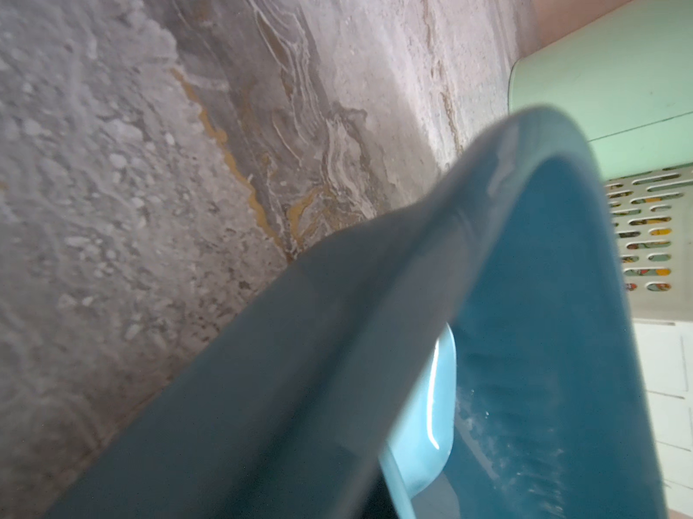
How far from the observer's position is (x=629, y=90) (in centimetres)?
17.3

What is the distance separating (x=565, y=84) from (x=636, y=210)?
0.112 metres

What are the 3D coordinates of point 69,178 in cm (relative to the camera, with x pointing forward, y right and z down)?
(6.2, -6.0, -1.6)

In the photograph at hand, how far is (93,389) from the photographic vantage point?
0.063m

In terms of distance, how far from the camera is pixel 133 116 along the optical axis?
71 millimetres

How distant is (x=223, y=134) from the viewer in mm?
85

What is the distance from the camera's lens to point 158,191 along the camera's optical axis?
0.073 metres

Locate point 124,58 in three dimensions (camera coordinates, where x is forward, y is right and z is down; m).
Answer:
(0.070, -0.053, -0.045)

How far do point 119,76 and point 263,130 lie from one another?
0.119 feet

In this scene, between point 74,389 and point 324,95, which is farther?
point 324,95

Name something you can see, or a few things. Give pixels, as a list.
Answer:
- shovel blade (429, 418)

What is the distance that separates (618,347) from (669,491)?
34.4 centimetres

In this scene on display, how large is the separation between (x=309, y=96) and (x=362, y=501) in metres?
0.111

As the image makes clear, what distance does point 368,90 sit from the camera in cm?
12.4

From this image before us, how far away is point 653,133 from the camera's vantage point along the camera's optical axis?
0.571 feet

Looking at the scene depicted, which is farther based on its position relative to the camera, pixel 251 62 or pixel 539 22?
pixel 539 22

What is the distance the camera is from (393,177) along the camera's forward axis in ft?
0.432

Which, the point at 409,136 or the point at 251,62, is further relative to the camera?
the point at 409,136
